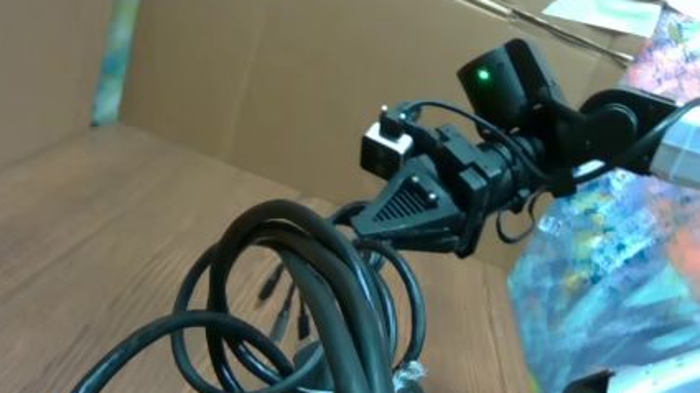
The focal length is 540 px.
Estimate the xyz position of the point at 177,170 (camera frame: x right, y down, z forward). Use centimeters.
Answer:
(-29.5, -4.5, 94.7)

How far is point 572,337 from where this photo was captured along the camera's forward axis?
3.566 ft

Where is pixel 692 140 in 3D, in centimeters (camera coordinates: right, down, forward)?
(25.0, -4.1, 37.3)

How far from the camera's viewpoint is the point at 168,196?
85.9 centimetres

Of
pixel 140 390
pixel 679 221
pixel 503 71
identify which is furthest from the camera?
pixel 679 221

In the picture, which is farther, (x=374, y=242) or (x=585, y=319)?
(x=585, y=319)

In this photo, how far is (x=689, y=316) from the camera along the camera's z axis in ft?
3.361

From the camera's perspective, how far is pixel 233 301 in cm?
68.4

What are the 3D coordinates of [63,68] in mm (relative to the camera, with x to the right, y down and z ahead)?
(-428, -192, 839)

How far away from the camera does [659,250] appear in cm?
98.3

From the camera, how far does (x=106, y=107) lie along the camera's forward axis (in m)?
1.011

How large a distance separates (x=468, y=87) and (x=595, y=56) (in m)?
0.533

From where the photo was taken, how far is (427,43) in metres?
0.901

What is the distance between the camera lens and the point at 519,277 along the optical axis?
3.441ft

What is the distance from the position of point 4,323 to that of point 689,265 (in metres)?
1.091

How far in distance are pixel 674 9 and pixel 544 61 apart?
0.570 meters

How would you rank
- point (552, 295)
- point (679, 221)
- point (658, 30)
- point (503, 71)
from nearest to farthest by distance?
point (503, 71)
point (658, 30)
point (679, 221)
point (552, 295)

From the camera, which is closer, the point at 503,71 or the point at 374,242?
the point at 374,242

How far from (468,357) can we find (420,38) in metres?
0.521

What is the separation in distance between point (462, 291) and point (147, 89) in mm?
676

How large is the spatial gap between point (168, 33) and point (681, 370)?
915 mm

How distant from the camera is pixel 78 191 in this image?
31.09 inches

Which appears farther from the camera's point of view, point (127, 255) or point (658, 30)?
point (658, 30)
